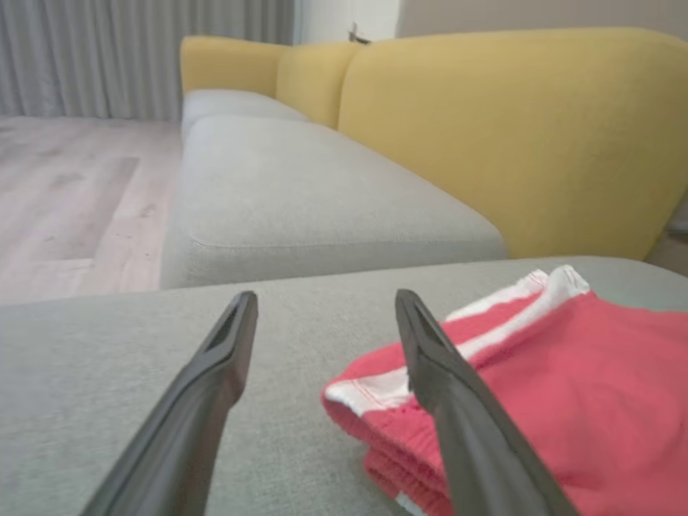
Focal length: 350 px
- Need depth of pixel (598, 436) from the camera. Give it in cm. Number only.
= 15.3
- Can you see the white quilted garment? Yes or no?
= No
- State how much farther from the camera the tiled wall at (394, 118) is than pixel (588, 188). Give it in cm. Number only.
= Not in this picture
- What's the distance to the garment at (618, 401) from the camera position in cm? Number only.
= 17.3
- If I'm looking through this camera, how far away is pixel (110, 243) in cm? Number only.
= 106.8
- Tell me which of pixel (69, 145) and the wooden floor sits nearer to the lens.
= wooden floor
